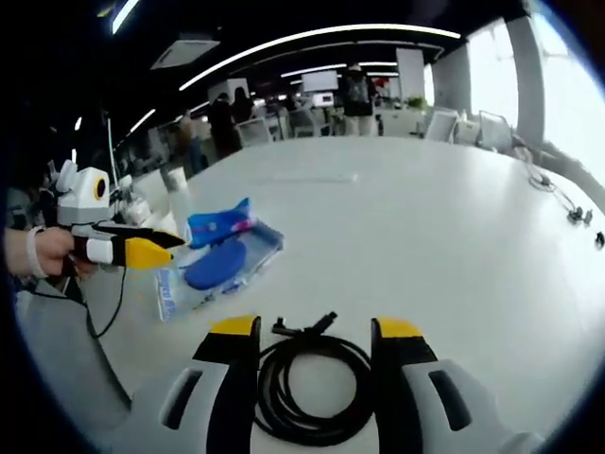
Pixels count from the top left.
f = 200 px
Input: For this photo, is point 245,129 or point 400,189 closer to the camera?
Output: Point 400,189
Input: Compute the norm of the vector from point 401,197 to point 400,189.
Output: 3.7 centimeters
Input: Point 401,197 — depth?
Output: 37.2 centimeters
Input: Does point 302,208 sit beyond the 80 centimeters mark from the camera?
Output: No
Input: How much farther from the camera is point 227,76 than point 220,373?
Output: 364.9 centimeters
